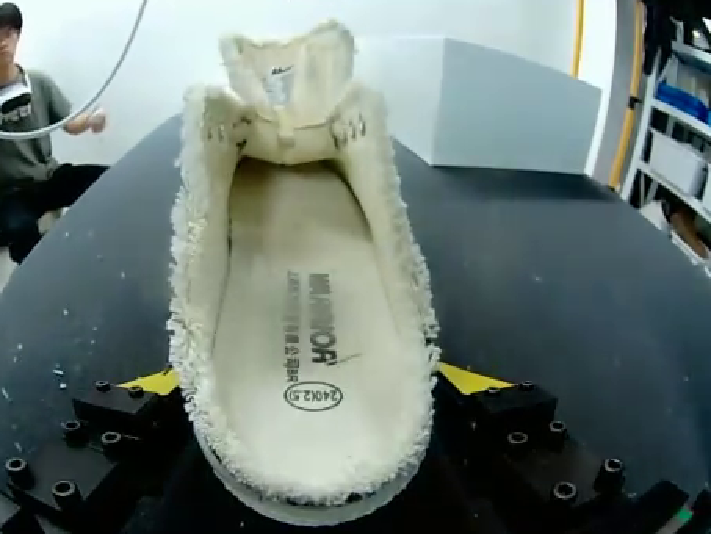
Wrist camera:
**Checking: how far is the insole near <303, 303> from my camera right now? Round it.**
Approximately 0.13 m

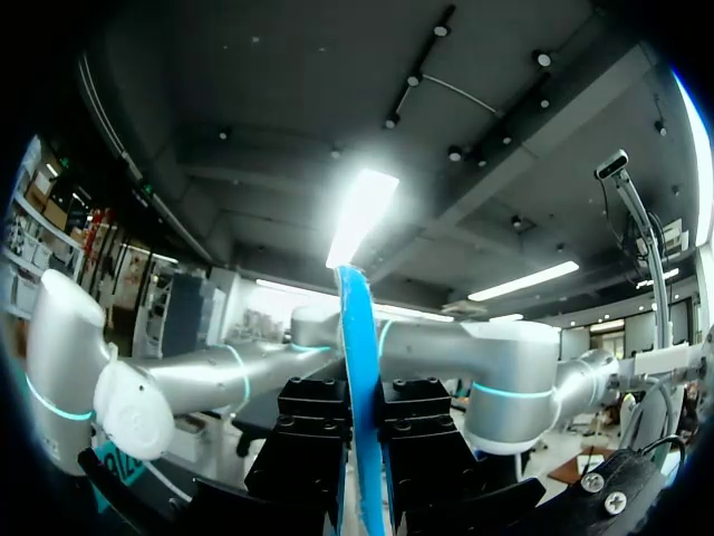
**Checking: how far is the point at <369, 153> from my camera right now? Round it.**
Approximately 1.94 m

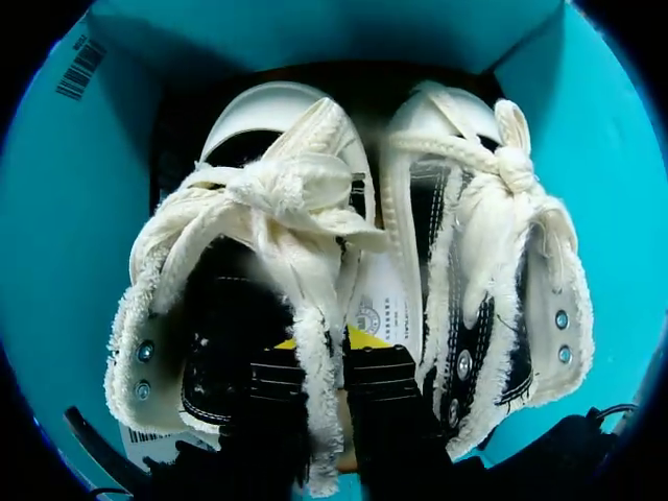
**Checking: how far is the point at <253, 224> from my camera right now? Round it.**
Approximately 0.06 m

